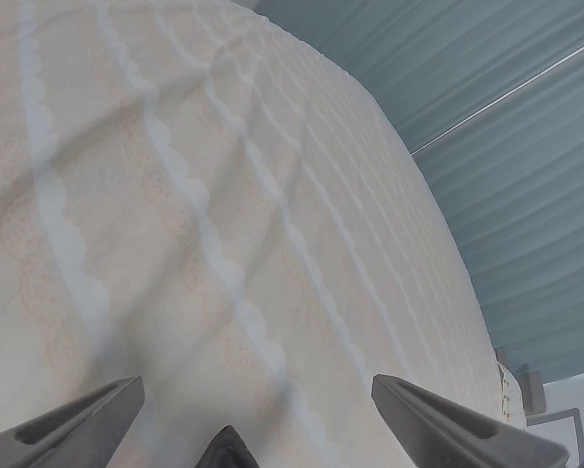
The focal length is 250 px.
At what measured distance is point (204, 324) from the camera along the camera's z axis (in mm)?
118

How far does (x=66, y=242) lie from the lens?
0.280ft

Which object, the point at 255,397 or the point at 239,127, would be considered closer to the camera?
the point at 255,397

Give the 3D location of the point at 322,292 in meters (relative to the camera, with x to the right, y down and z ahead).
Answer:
(0.026, 0.047, 0.199)

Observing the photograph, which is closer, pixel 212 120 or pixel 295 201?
pixel 212 120

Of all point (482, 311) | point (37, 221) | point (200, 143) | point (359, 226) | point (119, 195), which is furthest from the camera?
point (482, 311)

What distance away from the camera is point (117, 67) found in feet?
0.478

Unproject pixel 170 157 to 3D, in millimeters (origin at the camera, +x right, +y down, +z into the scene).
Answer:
(-77, -51, 147)

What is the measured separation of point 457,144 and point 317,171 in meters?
1.411

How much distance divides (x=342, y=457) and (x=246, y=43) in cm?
51.3

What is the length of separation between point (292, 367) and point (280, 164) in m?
0.172

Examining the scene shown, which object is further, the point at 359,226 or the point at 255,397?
the point at 359,226

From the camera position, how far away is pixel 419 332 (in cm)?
31.8

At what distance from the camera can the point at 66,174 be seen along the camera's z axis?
9.4cm

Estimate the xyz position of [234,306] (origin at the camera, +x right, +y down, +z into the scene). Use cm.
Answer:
(-3.2, 4.1, 13.6)

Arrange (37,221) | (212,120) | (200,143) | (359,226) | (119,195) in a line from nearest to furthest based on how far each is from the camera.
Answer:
(37,221) → (119,195) → (200,143) → (212,120) → (359,226)

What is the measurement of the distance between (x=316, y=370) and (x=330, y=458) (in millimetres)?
66

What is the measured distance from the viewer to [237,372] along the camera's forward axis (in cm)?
11.9

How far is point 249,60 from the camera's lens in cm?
30.8

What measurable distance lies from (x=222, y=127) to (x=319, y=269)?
143 mm

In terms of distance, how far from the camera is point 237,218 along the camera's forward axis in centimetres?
16.5

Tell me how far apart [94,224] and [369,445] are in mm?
254

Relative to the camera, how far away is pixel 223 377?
4.43 inches
